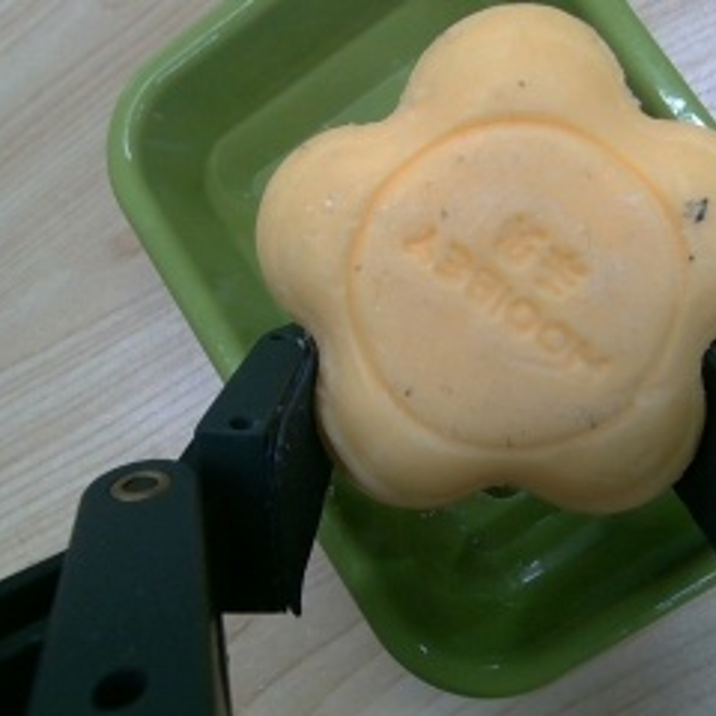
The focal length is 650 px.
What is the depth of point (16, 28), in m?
0.165
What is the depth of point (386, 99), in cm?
13.3
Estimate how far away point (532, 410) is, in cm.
6.8
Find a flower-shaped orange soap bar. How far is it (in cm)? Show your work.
Position in the image: (517, 237)
Edges: (330, 438), (714, 135)
Apparent span = √((714 − 330)² + (438 − 135)²) = 489 px
Actual span ≈ 5.4 cm
Depth = focal length × actual span / apparent span = 650 × 5.4 / 489 = 7.2 cm
